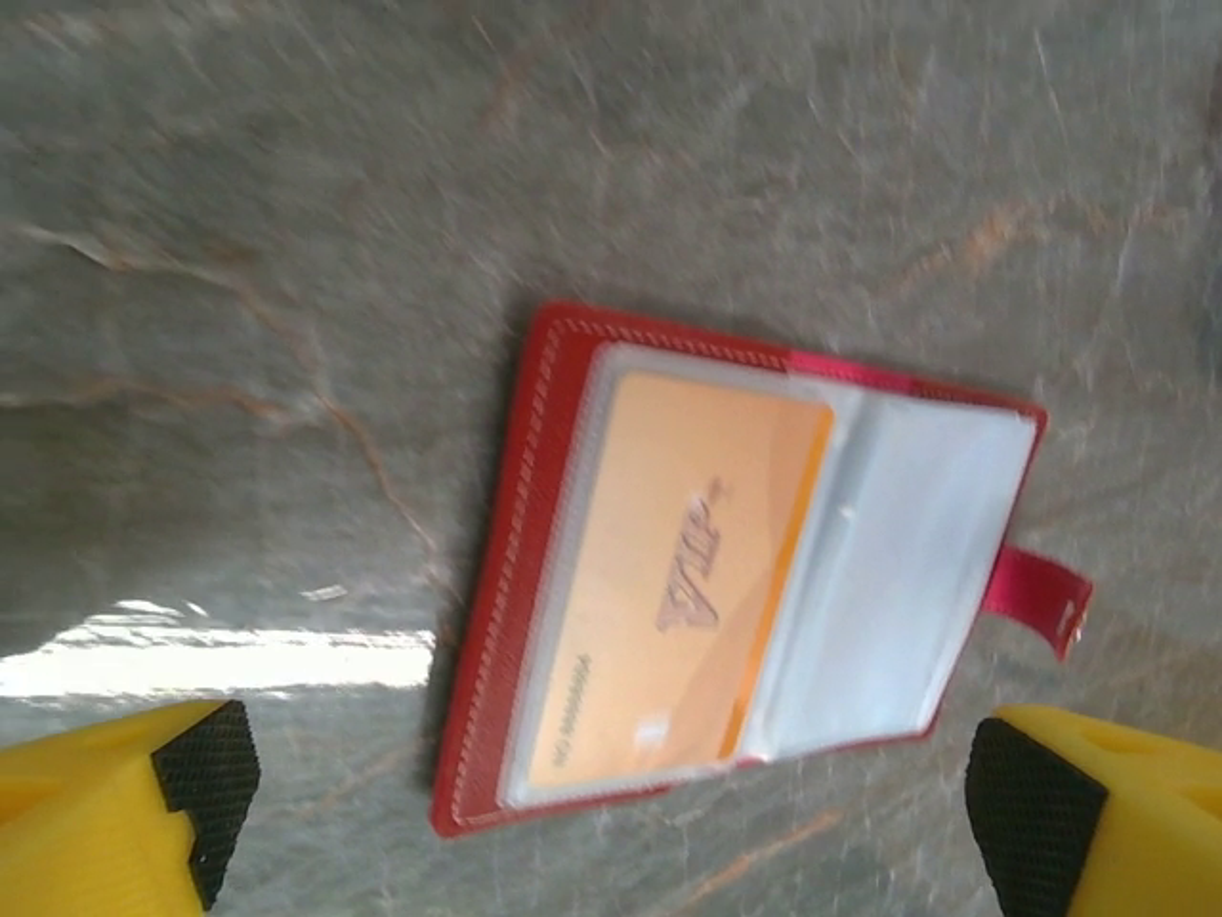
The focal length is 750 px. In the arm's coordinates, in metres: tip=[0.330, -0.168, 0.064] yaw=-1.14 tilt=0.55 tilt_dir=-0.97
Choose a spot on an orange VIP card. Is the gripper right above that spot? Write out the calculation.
Orange VIP card: at (669, 587)
Going straight down, the gripper lands at: (473, 580)
Error right in the picture ≈ 0.039 m
Error up in the picture ≈ -0.011 m
Picture right, in the arm's axes = (cos(yaw), sin(yaw)) = (cos(-1.14), sin(-1.14)) = (0.418, -0.909)
Picture up, in the arm's axes = (-sin(yaw), cos(yaw)) = (0.909, 0.418)
Move = error right × picture right + error up × picture up = 0.039 × (0.418, -0.909) + (-0.011) × (0.909, 0.418) = (0.006, -0.040) m
Target = tip + move = (0.330, -0.168) + (0.006, -0.040) = (0.336, -0.208) m
Length of the move = √(0.006² + (-0.040)²) = 0.040 m
Lined up (within 0.02 m)? 0.040 ≥ 0.02, so no
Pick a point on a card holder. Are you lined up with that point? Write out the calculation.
Card holder: at (745, 562)
Going straight down, the gripper lands at: (473, 580)
Error right in the picture ≈ 0.059 m
Error up in the picture ≈ -0.011 m (measured parallel to the ground, though from here the point appears above the landing spot)
Picture right, in the arm's axes = (cos(yaw), sin(yaw)) = (cos(-1.14), sin(-1.14)) = (0.418, -0.909)
Picture up, in the arm's axes = (-sin(yaw), cos(yaw)) = (0.909, 0.418)
Move = error right × picture right + error up × picture up = 0.059 × (0.418, -0.909) + (-0.011) × (0.909, 0.418) = (0.015, -0.058) m
Target = tip + move = (0.330, -0.168) + (0.015, -0.058) = (0.345, -0.226) m
Length of the move = √(0.015² + (-0.058)²) = 0.060 m
Lined up (within 0.02 m)? 0.060 ≥ 0.02, so no
